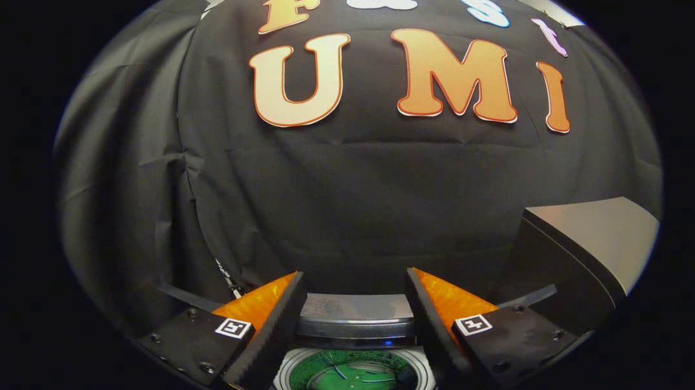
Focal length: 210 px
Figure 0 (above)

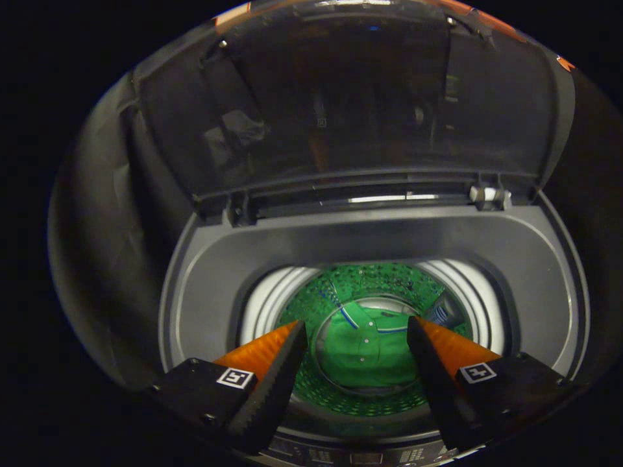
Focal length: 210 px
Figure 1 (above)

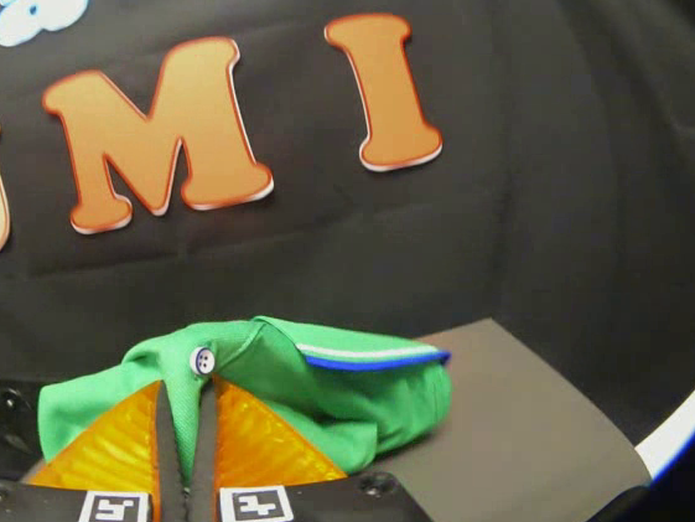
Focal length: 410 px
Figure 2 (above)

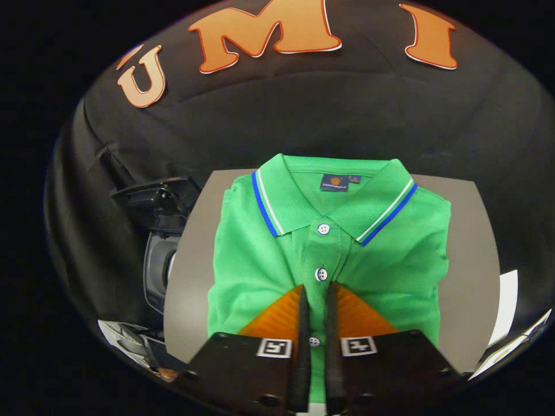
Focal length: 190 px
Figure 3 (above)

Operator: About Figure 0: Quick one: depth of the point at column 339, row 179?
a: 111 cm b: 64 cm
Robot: b
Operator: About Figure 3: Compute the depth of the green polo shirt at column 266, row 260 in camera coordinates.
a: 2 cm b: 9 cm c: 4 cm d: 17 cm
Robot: d
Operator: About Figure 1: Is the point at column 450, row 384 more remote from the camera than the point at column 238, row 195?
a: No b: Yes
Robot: a
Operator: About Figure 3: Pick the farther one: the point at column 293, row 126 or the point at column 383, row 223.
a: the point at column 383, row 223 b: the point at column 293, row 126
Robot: b
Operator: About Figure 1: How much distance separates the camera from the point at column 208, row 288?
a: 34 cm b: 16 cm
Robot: b
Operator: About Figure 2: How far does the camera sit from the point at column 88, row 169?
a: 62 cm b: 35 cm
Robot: a
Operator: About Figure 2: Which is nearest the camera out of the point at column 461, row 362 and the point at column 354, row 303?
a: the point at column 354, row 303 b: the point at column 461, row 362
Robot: b
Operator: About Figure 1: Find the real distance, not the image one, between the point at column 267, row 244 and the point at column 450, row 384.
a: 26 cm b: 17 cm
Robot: b
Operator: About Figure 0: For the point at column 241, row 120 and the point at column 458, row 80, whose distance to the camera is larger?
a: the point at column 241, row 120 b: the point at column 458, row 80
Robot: a
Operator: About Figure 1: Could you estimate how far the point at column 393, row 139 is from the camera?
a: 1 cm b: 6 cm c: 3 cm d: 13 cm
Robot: d
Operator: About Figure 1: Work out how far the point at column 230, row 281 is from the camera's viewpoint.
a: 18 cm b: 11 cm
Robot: a
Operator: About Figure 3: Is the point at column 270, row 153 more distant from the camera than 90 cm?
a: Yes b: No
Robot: b
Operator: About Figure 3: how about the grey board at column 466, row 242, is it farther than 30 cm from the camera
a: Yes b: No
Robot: b
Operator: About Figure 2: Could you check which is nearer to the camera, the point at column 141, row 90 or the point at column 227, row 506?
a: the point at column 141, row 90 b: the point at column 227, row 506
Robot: b
